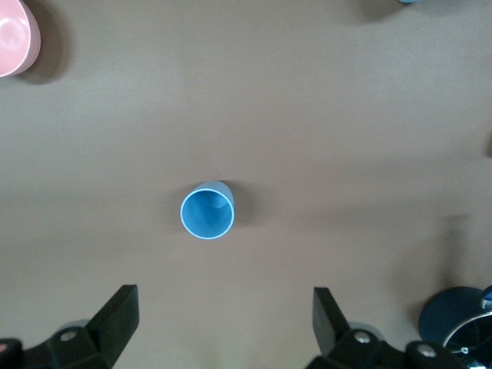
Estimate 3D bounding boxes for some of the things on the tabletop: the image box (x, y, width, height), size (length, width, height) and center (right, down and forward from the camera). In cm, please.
- blue plastic cup: [181, 181, 53, 59]; [7.8, 7.7, 10.3]; [-5.7, 3.0, 48.4] cm

